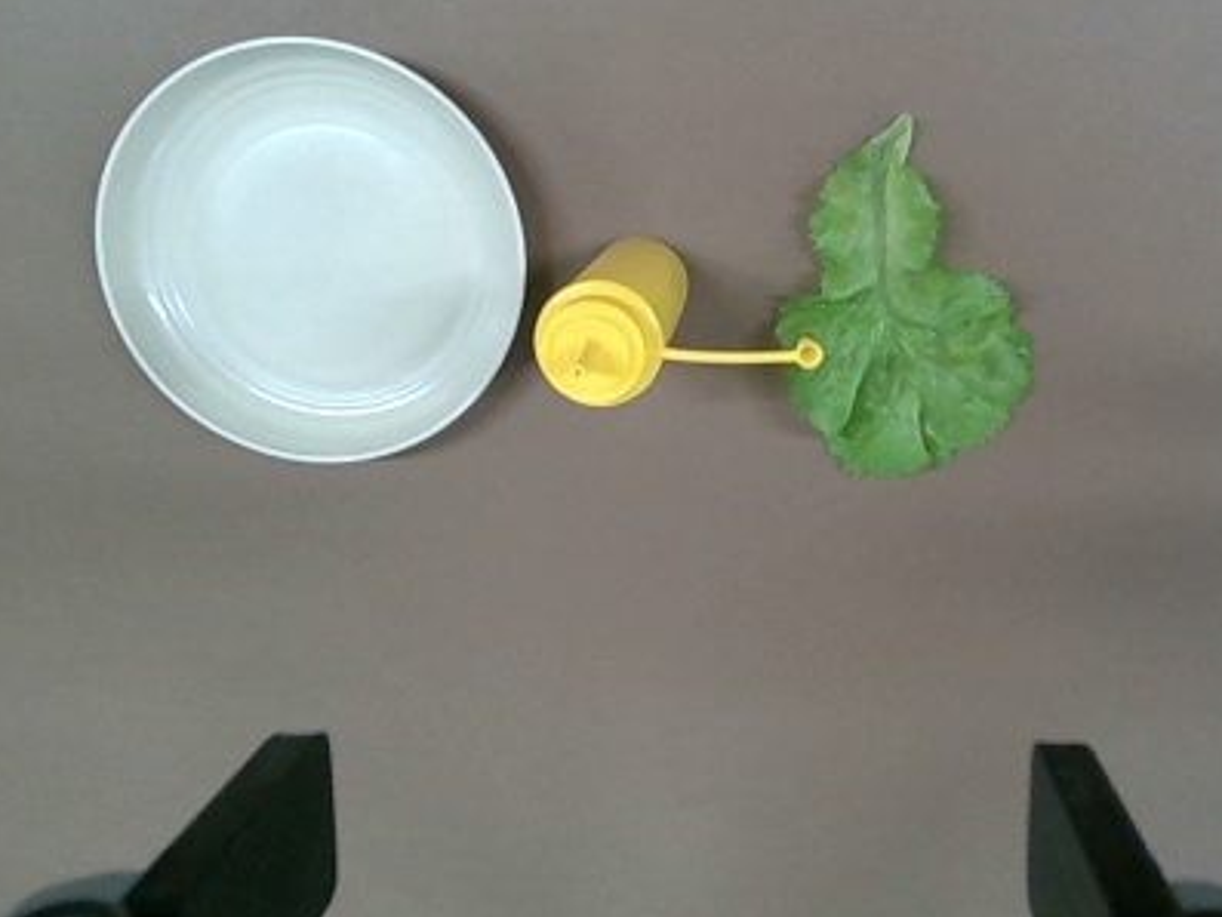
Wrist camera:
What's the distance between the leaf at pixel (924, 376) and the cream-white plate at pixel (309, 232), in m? My estimate is 0.301 metres.
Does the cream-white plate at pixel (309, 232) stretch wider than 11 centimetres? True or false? True.
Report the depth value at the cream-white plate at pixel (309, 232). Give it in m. Approximately 0.564 metres.
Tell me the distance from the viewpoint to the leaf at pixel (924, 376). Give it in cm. Roughly 57.4 centimetres.
